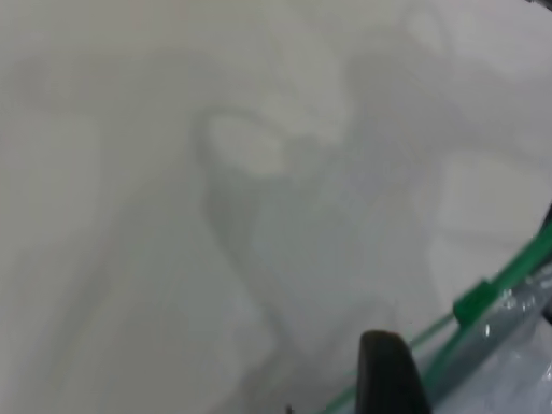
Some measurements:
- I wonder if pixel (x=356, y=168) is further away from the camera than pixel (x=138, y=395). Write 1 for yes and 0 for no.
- 1
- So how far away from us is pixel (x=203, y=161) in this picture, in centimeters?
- 32.0 cm.
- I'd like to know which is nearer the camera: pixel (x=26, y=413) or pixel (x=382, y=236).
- Pixel (x=26, y=413).
